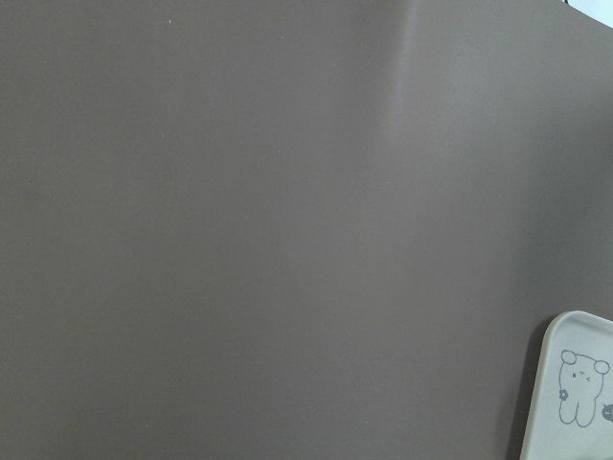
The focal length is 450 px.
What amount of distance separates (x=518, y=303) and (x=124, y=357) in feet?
1.049

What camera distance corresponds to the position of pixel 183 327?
304 millimetres

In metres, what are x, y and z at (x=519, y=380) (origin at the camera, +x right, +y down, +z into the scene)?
(0.183, 0.127, 0.382)

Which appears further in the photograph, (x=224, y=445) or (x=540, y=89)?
(x=540, y=89)

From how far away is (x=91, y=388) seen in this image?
284mm

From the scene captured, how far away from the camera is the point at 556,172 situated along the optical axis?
41.2 cm

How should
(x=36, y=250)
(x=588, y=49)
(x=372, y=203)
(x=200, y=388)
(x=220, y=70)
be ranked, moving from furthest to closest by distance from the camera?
(x=588, y=49)
(x=372, y=203)
(x=220, y=70)
(x=200, y=388)
(x=36, y=250)

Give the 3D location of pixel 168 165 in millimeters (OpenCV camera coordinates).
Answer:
(-96, -47, 309)

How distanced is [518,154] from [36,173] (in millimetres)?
382

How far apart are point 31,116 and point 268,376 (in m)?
0.235

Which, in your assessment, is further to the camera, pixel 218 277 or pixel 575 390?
pixel 575 390

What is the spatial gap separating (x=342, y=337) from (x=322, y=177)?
123 mm

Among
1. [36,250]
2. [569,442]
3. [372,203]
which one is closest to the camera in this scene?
[36,250]

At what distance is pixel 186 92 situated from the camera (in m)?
0.317

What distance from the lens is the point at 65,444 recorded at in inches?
10.93

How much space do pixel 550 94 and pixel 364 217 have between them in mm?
227

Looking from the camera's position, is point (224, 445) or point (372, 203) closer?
point (224, 445)

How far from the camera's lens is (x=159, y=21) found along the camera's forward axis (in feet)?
1.034

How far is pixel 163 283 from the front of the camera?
302 mm

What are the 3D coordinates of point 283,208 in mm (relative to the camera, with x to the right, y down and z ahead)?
(-18, -18, 332)

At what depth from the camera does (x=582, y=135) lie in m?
0.425

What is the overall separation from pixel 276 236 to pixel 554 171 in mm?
271

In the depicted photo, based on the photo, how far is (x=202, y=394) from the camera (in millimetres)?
305
